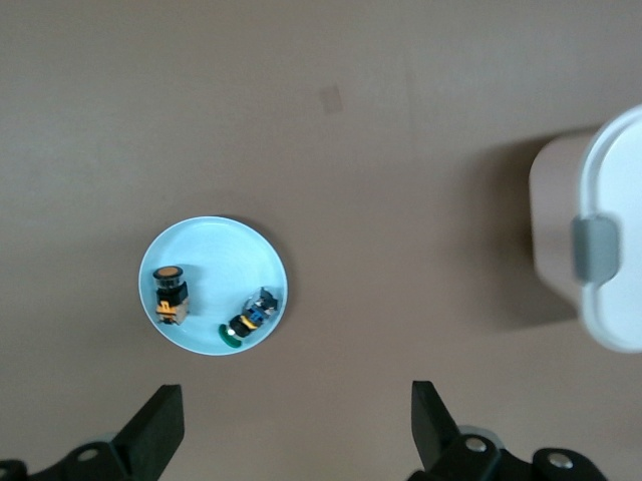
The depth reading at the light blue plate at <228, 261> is 0.499 meters.
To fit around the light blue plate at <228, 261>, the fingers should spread 0.187 meters.
